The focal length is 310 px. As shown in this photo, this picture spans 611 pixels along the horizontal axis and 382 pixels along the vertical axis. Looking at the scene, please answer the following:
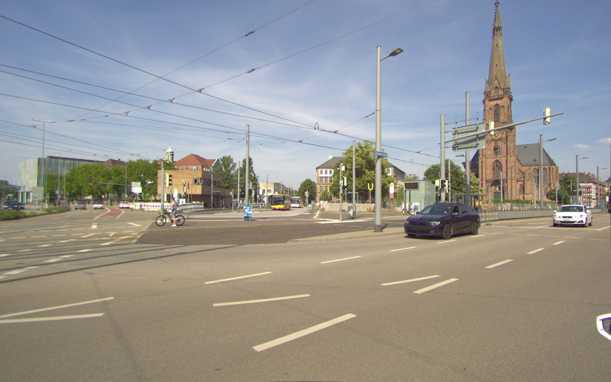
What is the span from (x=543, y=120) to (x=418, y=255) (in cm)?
1350

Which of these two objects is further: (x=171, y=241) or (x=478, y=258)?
(x=171, y=241)

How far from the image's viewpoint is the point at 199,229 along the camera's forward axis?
16.3m

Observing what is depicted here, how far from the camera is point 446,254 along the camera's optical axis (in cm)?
849

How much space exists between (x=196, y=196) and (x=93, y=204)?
19.2 m

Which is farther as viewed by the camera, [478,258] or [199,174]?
[199,174]

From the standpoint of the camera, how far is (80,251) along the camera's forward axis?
9.47m

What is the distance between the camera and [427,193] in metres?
40.3

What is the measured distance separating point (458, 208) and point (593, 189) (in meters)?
68.1

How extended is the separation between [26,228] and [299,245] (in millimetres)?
15408

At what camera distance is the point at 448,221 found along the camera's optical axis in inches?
517

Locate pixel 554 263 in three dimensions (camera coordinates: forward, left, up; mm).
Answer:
(7321, -5760, -1581)

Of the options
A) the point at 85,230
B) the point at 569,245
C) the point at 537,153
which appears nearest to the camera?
the point at 569,245

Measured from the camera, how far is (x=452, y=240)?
454 inches

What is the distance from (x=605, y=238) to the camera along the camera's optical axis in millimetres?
11807

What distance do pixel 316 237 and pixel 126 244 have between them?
6831 mm

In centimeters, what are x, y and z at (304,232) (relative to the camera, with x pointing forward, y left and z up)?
(1552, 16, -186)

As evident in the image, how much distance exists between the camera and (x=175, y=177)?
6333 cm

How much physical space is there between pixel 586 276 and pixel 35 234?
62.8ft

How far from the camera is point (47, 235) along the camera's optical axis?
13.3m

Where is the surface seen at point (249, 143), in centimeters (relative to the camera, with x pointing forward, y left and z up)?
(2611, 490, 402)

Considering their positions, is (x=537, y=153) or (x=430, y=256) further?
(x=537, y=153)

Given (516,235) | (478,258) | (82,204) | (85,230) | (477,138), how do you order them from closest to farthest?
(478,258) < (516,235) < (85,230) < (477,138) < (82,204)
